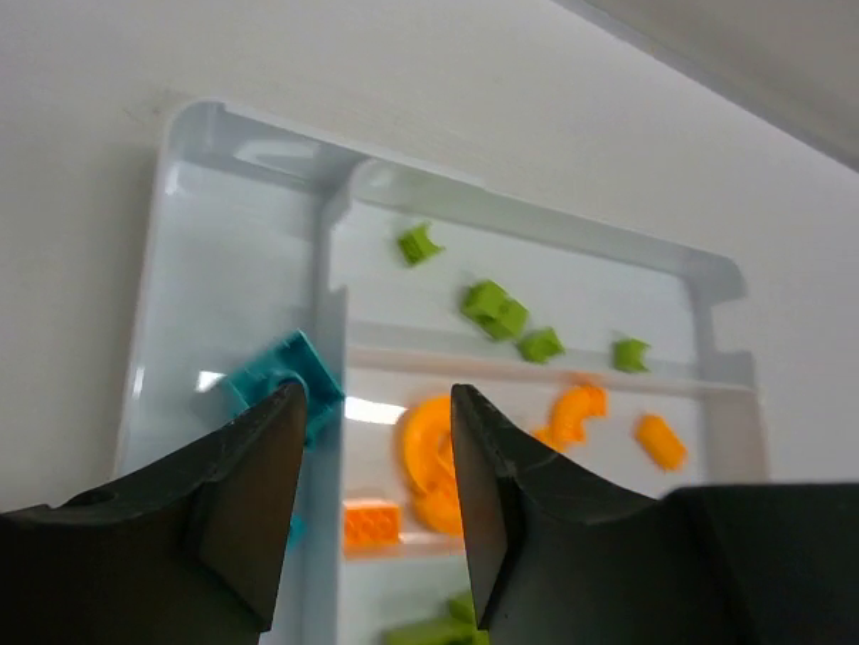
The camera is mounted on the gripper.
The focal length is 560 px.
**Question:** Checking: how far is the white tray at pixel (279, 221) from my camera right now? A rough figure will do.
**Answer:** 246 millimeters.

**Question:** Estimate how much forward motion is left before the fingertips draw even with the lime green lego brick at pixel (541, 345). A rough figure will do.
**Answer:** 94 millimeters.

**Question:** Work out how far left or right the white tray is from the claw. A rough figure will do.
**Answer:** Left: 50 millimeters.

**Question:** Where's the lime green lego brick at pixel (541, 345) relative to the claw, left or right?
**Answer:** Right.

